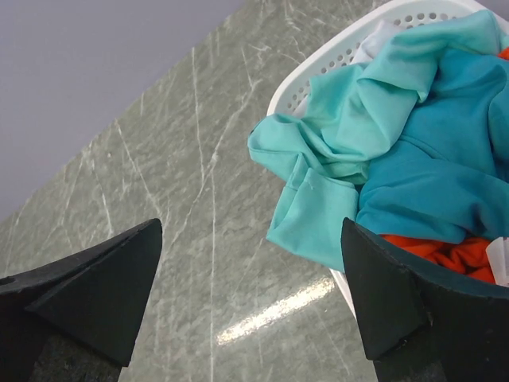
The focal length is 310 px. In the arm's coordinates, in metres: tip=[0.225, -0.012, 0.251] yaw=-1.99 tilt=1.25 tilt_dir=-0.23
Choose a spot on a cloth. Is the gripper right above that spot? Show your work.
Cloth: at (361, 103)
Spot straight below the gripper: (368, 266)
Gap right in the image ≈ 0.031 m (measured in the arm's xy plane; from this camera angle, the point appears left of the landing spot)
Gap up in the image ≈ 0.144 m
Image right, in the arm's axes = (cos(yaw), sin(yaw)) = (cos(-1.99), sin(-1.99)) = (-0.407, -0.913)
Image up, in the arm's axes = (-sin(yaw), cos(yaw)) = (0.913, -0.407)
Move = gap right · image right + gap up · image up = 0.031 · (-0.407, -0.913) + 0.144 · (0.913, -0.407) = (0.119, -0.087) m
Target = tip + move = (0.225, -0.012) + (0.119, -0.087) = (0.344, -0.099) m
Distance to move = √(0.119² + (-0.087)²) = 0.147 m
Lined up (within 0.02 m)? 0.147 ≥ 0.02, so no
